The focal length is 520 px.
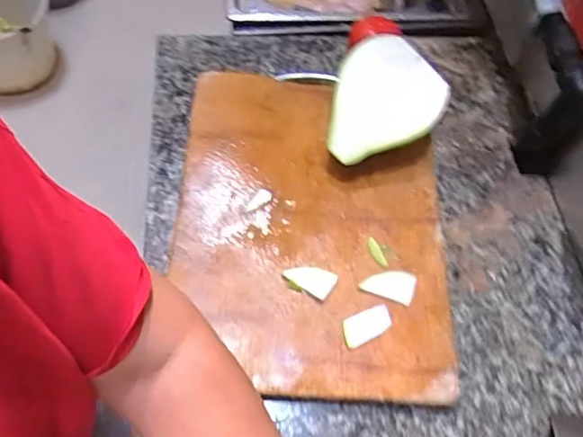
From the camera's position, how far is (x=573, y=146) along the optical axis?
60.9 cm

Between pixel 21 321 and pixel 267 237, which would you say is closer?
pixel 21 321

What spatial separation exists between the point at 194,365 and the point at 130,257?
3.01 inches

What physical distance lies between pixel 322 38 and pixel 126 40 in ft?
5.035

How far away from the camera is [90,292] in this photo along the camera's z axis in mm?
262

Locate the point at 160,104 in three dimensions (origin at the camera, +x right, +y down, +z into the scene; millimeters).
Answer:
(-167, -145, 659)

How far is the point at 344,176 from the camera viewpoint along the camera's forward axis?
60.4cm

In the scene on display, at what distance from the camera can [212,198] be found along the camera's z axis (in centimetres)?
58.4

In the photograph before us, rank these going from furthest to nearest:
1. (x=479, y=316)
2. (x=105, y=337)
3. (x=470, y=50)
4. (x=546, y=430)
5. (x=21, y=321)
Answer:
(x=470, y=50) → (x=479, y=316) → (x=546, y=430) → (x=105, y=337) → (x=21, y=321)

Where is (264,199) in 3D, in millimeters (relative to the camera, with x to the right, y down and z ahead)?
(-30, -22, 588)

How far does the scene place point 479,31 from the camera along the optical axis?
0.740 metres

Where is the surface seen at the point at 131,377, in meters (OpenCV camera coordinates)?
(-0.095, 0.095, 0.309)

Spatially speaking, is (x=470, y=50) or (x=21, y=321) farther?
(x=470, y=50)

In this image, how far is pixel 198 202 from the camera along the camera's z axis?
0.580 metres

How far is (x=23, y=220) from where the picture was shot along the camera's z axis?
0.751ft

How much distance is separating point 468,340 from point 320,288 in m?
0.167

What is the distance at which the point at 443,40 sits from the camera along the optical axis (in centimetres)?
74.1

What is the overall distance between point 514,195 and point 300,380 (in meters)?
0.348

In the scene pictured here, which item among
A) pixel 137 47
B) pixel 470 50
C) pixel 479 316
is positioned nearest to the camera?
pixel 479 316

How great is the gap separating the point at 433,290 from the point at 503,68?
0.347m

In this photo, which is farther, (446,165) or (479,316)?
(446,165)

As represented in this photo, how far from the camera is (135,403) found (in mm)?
314

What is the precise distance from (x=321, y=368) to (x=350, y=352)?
0.108 ft
